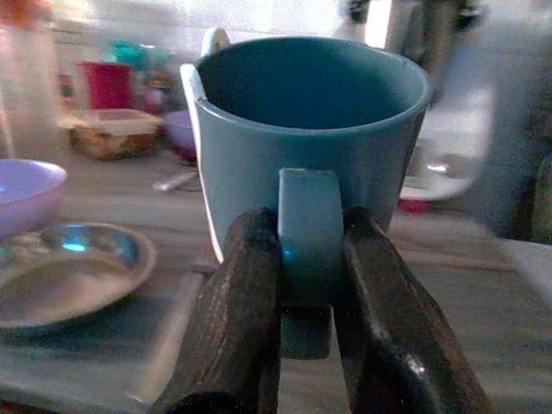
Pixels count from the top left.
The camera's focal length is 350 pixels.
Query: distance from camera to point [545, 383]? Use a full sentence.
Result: From the viewpoint of this photo, point [545, 383] is 20.1 centimetres away.
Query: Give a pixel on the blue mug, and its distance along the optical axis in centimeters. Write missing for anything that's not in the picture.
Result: [311, 146], 8.1 centimetres
